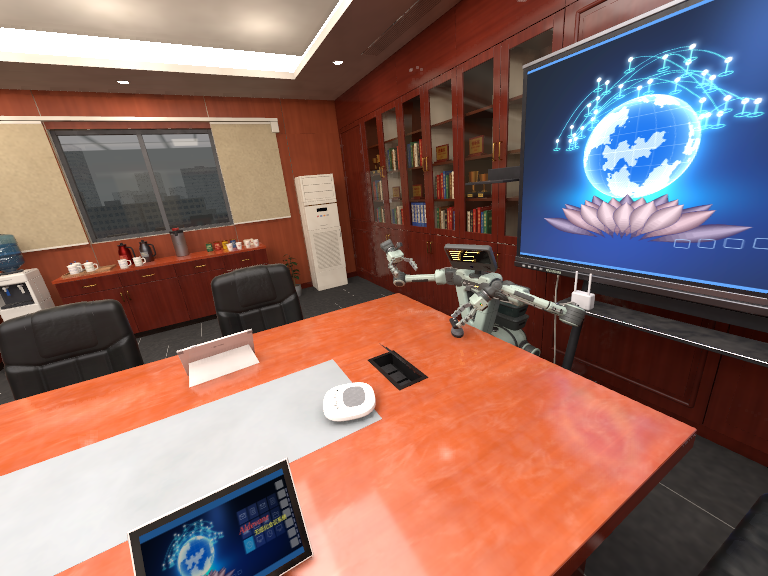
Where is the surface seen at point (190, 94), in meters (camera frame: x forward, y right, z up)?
(3.852, -2.385, 2.385)

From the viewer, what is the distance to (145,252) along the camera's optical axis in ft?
12.566

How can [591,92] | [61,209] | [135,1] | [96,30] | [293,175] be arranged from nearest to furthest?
[591,92] → [135,1] → [96,30] → [61,209] → [293,175]

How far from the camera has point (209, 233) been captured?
4.322 meters

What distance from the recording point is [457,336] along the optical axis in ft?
4.884

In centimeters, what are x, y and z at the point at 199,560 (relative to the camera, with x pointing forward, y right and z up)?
(58.9, -34.8, -51.3)

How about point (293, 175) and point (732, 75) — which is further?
point (293, 175)

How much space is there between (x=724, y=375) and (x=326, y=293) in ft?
13.613

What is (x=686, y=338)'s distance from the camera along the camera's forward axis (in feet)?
4.277

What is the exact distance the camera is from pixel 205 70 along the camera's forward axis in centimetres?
327.4

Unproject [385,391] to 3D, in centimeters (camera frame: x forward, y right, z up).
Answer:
(115.9, 0.6, -38.4)

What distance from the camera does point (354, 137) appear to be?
4418 mm

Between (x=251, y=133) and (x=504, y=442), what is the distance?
186.91 inches

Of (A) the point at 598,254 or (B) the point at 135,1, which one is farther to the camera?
(B) the point at 135,1

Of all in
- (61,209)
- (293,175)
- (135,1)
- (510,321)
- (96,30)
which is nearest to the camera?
(510,321)

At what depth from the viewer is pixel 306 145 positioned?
467.5cm

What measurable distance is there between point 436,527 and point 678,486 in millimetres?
1564

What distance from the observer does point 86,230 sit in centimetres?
373.0

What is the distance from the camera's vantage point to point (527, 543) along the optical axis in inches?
25.27

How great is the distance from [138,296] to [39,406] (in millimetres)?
2848

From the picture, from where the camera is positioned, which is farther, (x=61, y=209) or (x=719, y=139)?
(x=61, y=209)

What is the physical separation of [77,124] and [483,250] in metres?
4.626

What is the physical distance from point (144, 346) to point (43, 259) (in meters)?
1.527
